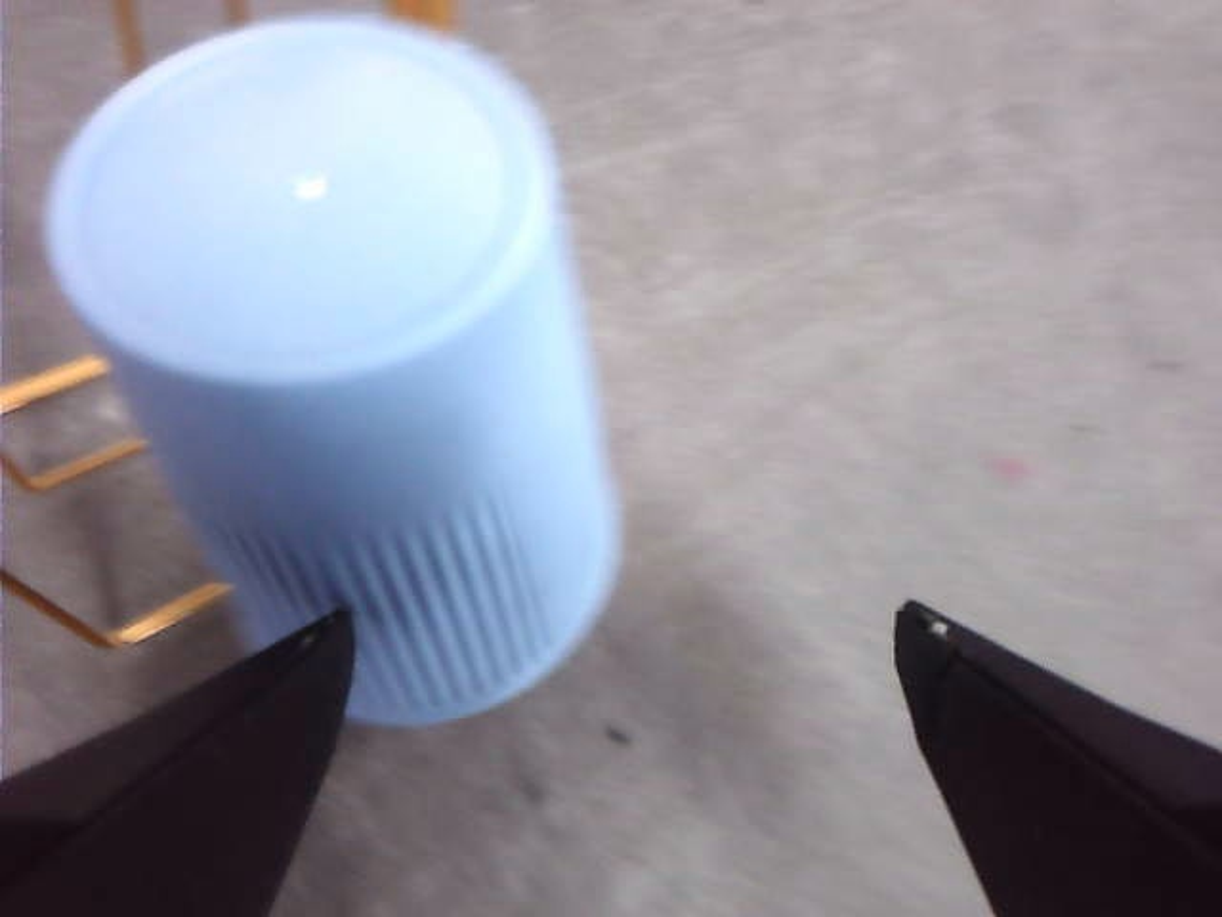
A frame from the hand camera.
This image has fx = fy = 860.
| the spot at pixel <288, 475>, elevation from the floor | 13.5 centimeters |
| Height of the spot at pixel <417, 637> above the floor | 9.4 centimeters |
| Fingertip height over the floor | 10.2 centimeters |
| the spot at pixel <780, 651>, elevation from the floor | 0.0 centimeters |
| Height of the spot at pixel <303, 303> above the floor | 15.2 centimeters |
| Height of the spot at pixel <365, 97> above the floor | 15.3 centimeters |
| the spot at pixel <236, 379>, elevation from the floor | 15.0 centimeters |
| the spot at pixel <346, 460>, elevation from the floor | 13.8 centimeters |
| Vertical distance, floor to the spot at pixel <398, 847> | 0.0 centimeters |
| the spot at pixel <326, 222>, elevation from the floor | 15.3 centimeters |
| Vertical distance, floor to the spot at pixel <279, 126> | 15.3 centimeters |
